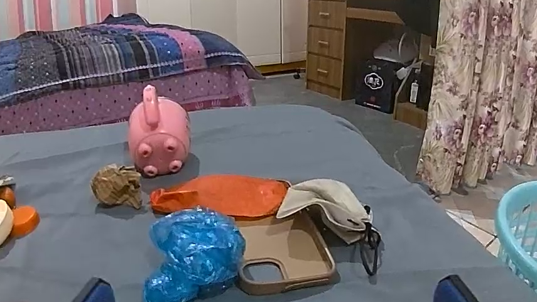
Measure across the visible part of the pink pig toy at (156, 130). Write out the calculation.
True span ≈ 7.4 cm
Edges: (127, 130), (190, 130)
Span in the image = 190 − 127 = 63 px
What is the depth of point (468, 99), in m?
1.149
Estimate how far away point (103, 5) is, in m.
2.816
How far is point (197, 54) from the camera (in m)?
1.353
